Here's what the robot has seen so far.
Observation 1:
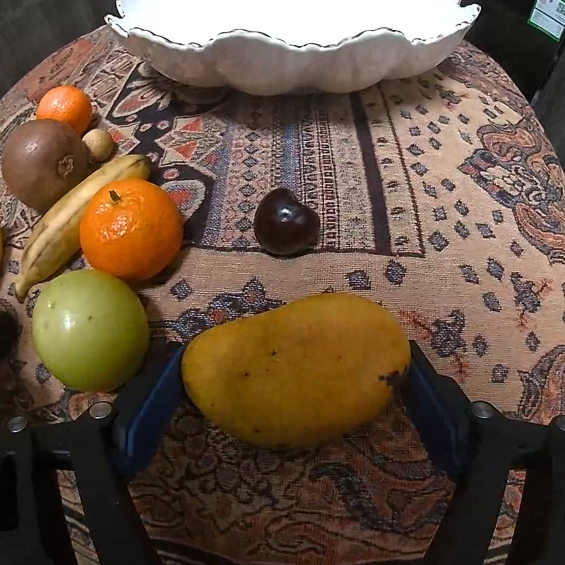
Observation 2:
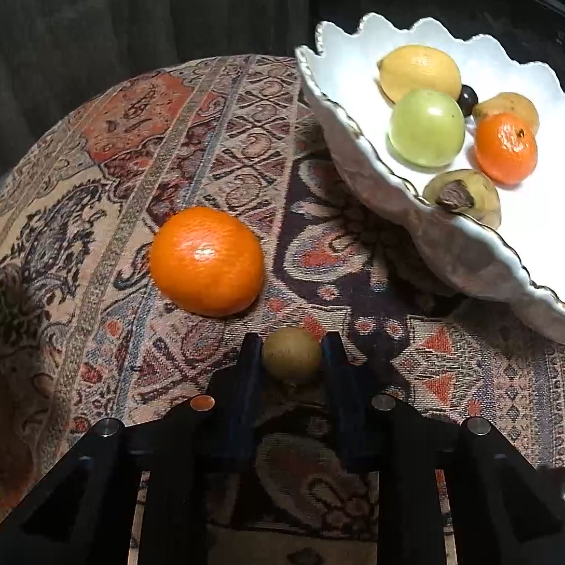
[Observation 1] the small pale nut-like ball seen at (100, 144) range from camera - 16.5 centimeters
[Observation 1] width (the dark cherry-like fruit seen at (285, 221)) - 2.9 centimeters
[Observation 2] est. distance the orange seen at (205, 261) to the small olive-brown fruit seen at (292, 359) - 4.5 centimeters
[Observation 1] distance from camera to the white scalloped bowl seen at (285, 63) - 13.0 centimeters
